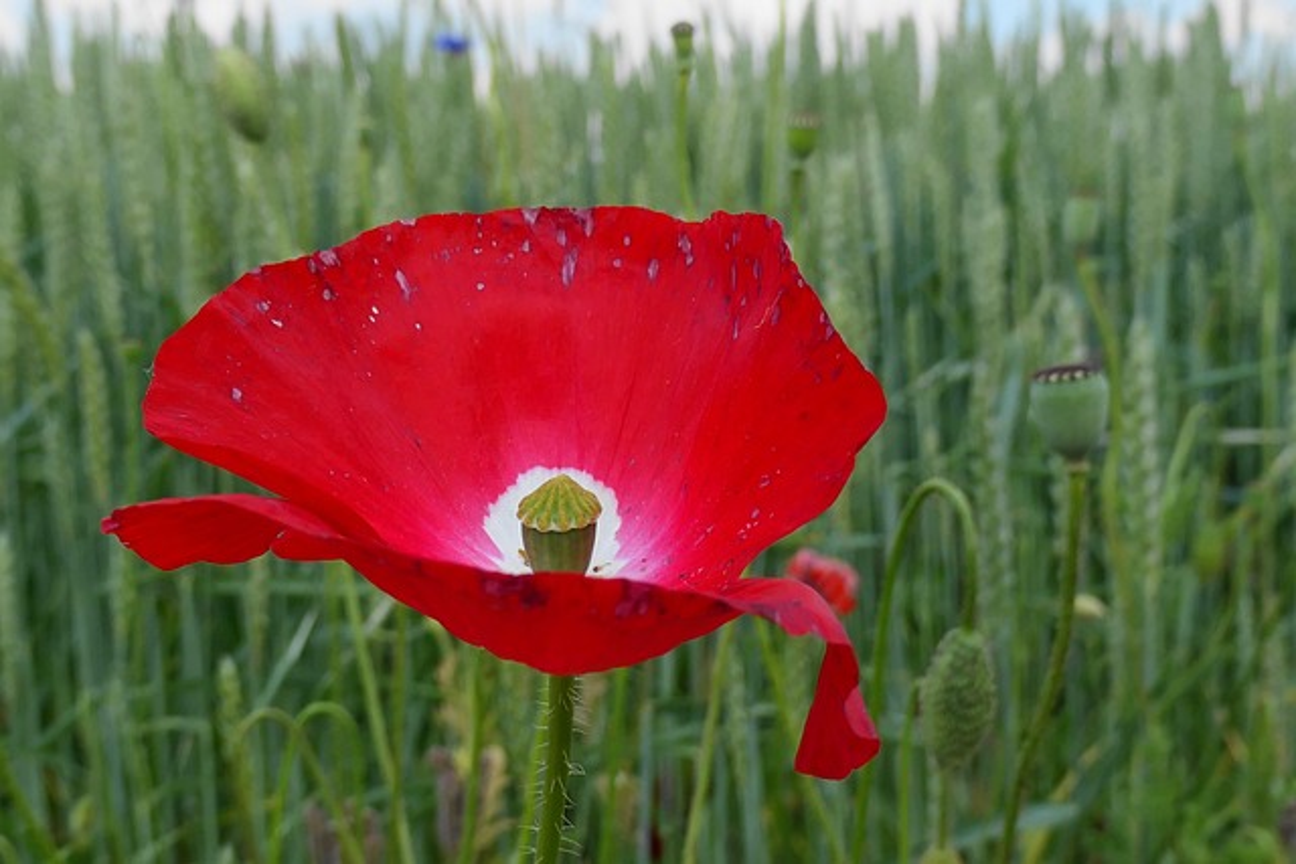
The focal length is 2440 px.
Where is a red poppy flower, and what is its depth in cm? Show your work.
Pixel: (517, 407)
Edge pixels: (152, 383), (851, 468)
Size in pixels = √((851 - 152)² + (468 - 383)²) = 704 px
Actual size ≈ 8.0 cm
Depth = focal length × actual size / size in pixels = 2440 × 8.0 / 704 = 27.7 cm
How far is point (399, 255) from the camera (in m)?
0.29
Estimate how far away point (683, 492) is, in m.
0.28
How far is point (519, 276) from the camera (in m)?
0.29
